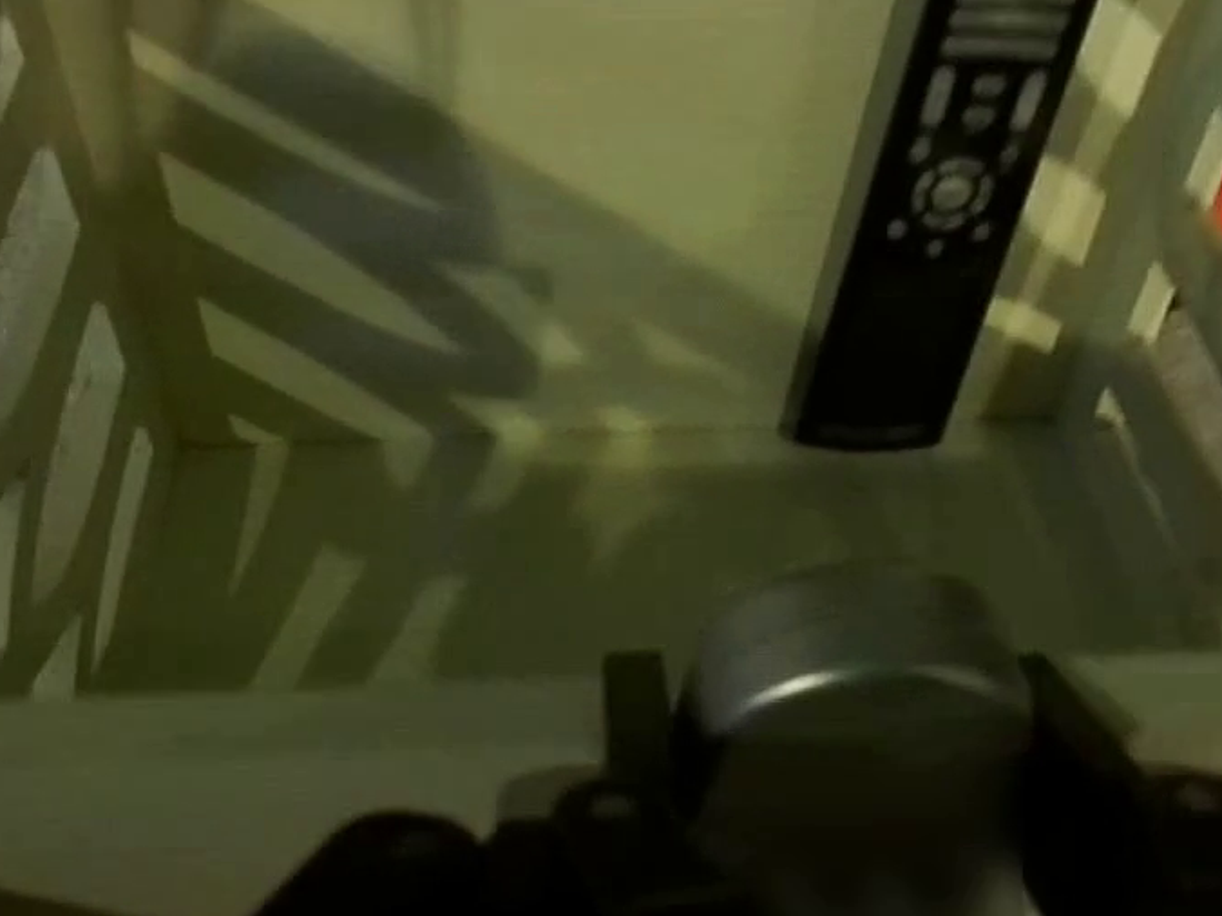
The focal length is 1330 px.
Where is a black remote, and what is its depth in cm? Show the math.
Position in the image: (965, 116)
Edge pixels: (860, 147), (1023, 203)
Size in the image = √((1023 - 860)² + (203 - 147)²) = 172 px
Physical size ≈ 6.1 cm
Distance = focal length × physical size / size in the image = 1330 × 6.1 / 172 = 47.2 cm
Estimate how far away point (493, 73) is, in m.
0.438
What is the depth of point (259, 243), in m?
0.483
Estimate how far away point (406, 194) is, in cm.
47.2
